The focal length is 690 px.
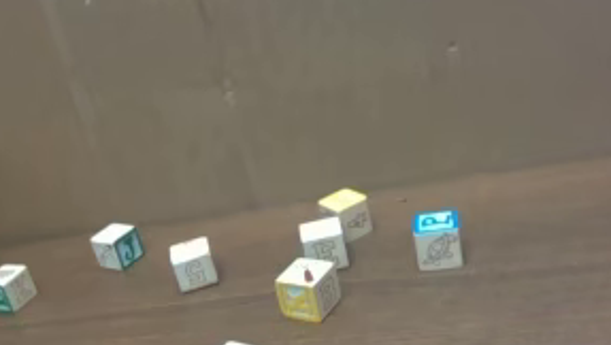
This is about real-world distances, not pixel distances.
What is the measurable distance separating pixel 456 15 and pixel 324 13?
10.4 centimetres

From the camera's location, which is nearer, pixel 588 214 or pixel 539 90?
pixel 588 214

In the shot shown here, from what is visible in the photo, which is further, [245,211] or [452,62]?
[245,211]

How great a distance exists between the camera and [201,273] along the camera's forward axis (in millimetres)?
525

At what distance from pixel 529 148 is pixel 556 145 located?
0.02 meters

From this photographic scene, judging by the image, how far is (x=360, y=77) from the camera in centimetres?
60.2

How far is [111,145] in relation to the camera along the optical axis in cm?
65.8

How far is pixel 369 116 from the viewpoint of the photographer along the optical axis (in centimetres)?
61.4

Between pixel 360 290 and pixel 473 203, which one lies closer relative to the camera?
pixel 360 290

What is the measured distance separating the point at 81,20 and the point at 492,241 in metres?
0.39

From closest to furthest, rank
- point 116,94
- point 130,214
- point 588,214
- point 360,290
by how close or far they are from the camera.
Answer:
point 360,290
point 588,214
point 116,94
point 130,214

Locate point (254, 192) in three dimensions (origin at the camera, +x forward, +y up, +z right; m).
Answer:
(0.656, -0.020, -0.050)

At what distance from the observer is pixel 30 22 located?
618 millimetres

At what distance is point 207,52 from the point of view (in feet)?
2.00

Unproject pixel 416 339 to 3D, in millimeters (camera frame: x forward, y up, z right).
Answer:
(417, -101, 66)

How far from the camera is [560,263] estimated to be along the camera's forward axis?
0.46 meters

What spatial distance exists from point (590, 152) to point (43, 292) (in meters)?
0.48

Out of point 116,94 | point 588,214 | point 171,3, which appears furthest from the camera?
point 116,94

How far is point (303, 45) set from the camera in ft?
1.96

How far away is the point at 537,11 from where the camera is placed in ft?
1.86

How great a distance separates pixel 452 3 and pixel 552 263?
224mm

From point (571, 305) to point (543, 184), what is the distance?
17.2 centimetres

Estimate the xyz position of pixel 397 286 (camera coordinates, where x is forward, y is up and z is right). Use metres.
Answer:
(0.478, -0.079, 0.062)
